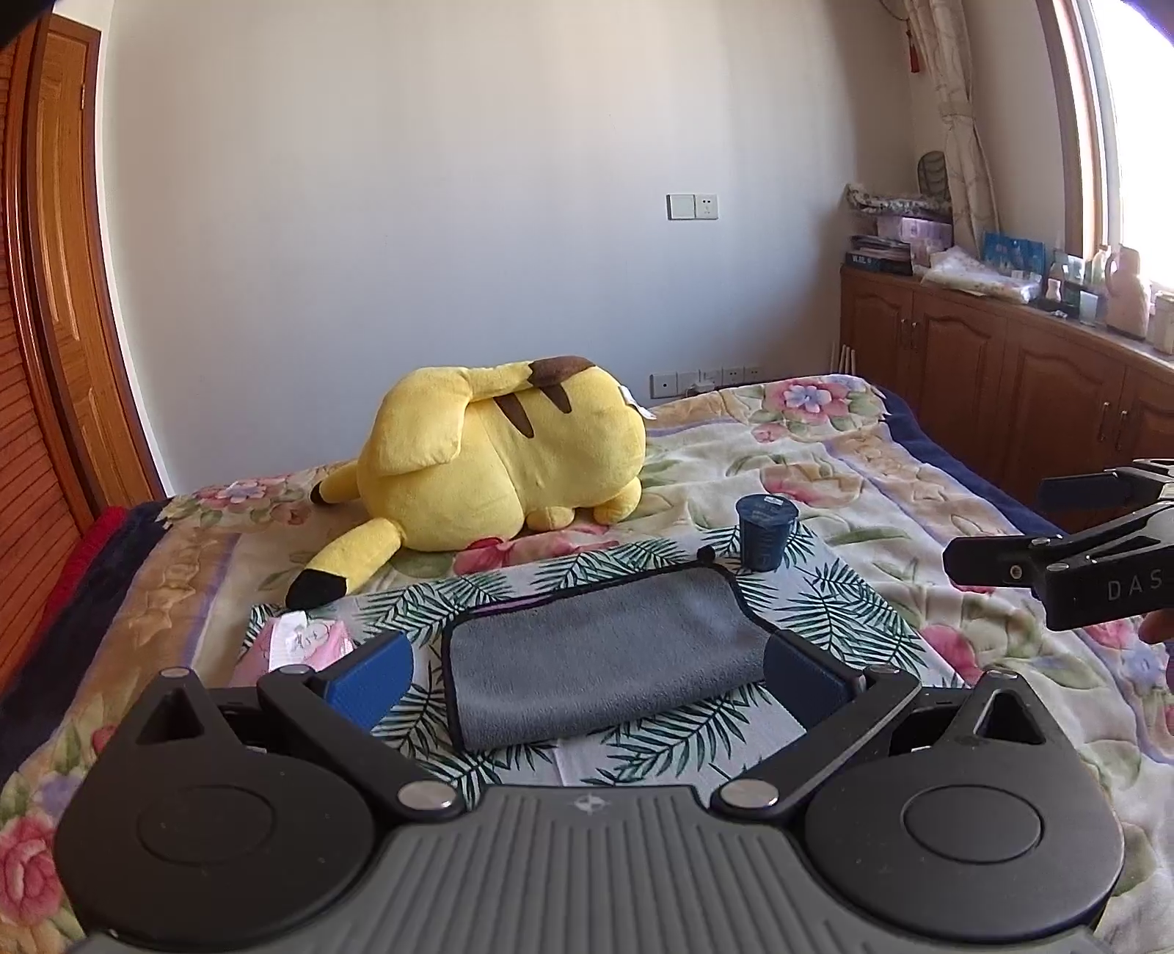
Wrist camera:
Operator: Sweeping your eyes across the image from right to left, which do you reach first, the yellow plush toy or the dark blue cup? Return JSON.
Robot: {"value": "the dark blue cup"}
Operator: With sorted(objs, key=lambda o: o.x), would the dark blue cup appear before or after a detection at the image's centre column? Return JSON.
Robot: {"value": "after"}
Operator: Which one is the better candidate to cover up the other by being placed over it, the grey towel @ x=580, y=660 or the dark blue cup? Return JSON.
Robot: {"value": "the grey towel"}
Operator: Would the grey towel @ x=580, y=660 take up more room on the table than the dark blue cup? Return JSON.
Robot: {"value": "yes"}
